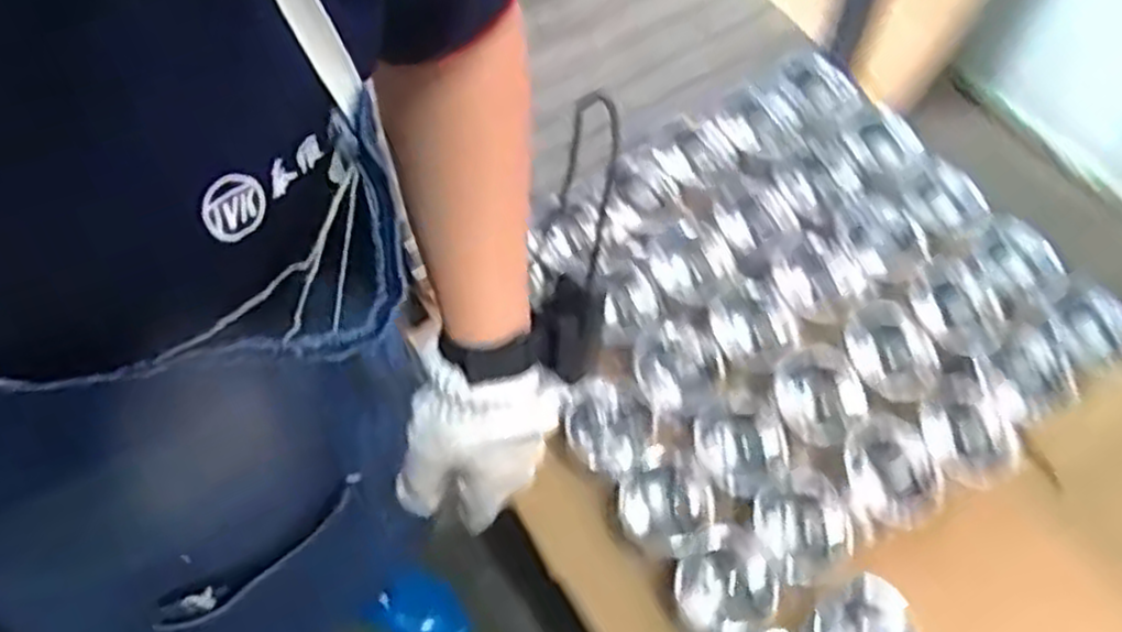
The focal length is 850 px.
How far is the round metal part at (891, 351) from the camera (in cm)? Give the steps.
Opposite edges: (855, 313), (927, 393)
Real span ≈ 11.9 cm
Apparent span = √((927 − 855)² + (393 − 313)²) = 108 px
Depth = focal length × real span ÷ apparent span = 850 × 11.9 ÷ 108 = 93.7 cm
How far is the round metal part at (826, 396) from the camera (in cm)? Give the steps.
Opposite edges: (793, 352), (843, 442)
Real span ≈ 11.0 cm
Apparent span = √((843 − 793)² + (442 − 352)²) = 103 px
Depth = focal length × real span ÷ apparent span = 850 × 11.0 ÷ 103 = 90.8 cm
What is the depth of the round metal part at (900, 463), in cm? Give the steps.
Opposite edges: (892, 414), (892, 528)
Real span ≈ 11.7 cm
Apparent span = 528 − 414 = 114 px
Depth = focal length × real span ÷ apparent span = 850 × 11.7 ÷ 114 = 87.2 cm
